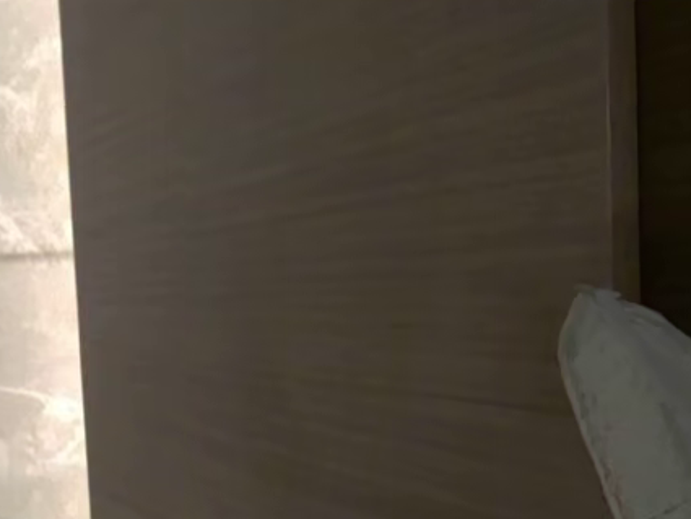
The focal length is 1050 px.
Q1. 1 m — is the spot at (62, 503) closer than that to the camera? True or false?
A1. true

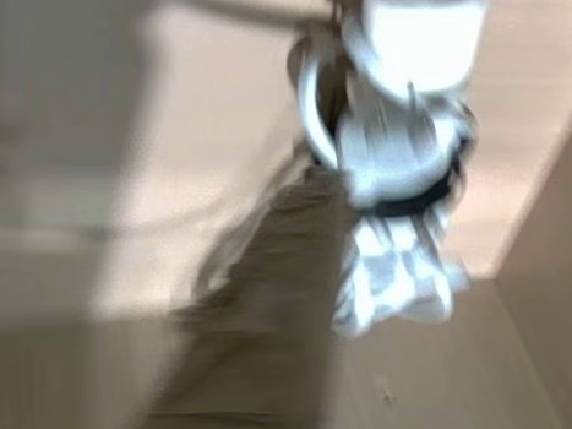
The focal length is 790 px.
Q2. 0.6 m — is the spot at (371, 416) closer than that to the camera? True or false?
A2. true

